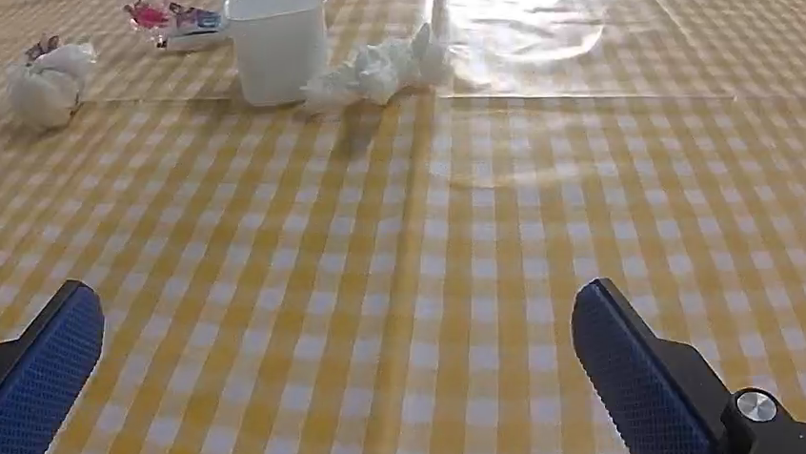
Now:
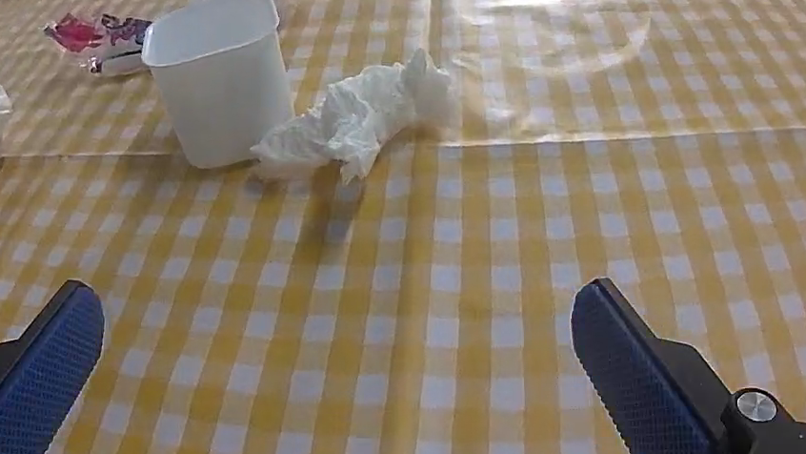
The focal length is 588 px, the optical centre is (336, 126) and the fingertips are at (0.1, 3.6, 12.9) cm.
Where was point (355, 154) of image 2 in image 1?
[381, 85]
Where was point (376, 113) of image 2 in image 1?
[393, 66]
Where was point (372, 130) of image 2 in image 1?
[391, 74]
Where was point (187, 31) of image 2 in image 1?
[254, 3]
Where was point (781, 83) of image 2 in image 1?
[702, 72]
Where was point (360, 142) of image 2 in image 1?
[384, 77]
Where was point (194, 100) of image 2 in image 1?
[257, 52]
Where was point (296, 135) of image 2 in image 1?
[335, 79]
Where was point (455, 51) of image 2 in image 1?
[449, 44]
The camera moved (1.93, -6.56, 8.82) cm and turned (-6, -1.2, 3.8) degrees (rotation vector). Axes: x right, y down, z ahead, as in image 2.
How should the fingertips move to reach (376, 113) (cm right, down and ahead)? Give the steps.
In image 1: (393, 66)
Lens distortion: small
Without the rotation = (393, 66) rotated by (6, 1.2, -3.8) degrees = (400, -1)
Disparity in y = -1 - 113 = -114 px
Pixels from centre = -1 - 126 = -127 px
Depth = (focal length * move down - pixels from centre * move ahead) / disparity = (588 * (-6.56) - (-127) * 8.82) / (-114) = (-3857.28 - (-1120.14)) / (-114) = -2737.14 / (-114) = 24.0 cm
Right of the camera = (x - centre x) * depth / focal length = (376 - 336) * 24.0 / 588 = 1.6 cm
Down from the camera = (y - centre y) * depth / focal length = (113 - 126) * 24.0 / 588 = -0.5 cm
Offset = (right, down, depth) - fingertips = (1.6, -0.5, 24.0) - (0.1, 3.6, 12.9) = (1.5, -4.1, 11.1) cm
Between the fingers? no
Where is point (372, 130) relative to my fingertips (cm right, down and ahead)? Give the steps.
In image 1: (391, 74)
Lens distortion: small
Without the rotation = (391, 74) rotated by (6, 1.2, -3.8) degrees = (399, 7)
Disparity in y = 7 - 130 = -123 px
Pixels from centre = 7 - 126 = -119 px
Depth = (focal length * move down - pixels from centre * move ahead) / disparity = (588 * (-6.56) - (-119) * 8.82) / (-123) = (-3857.28 - (-1049.58)) / (-123) = -2807.7 / (-123) = 22.8 cm
Right of the camera = (x - centre x) * depth / focal length = (372 - 336) * 22.8 / 588 = 1.4 cm
Down from the camera = (y - centre y) * depth / focal length = (130 - 126) * 22.8 / 588 = 0.2 cm
Offset = (right, down, depth) - fingertips = (1.4, 0.2, 22.8) - (0.1, 3.6, 12.9) = (1.3, -3.4, 9.9) cm
Between the fingers? no
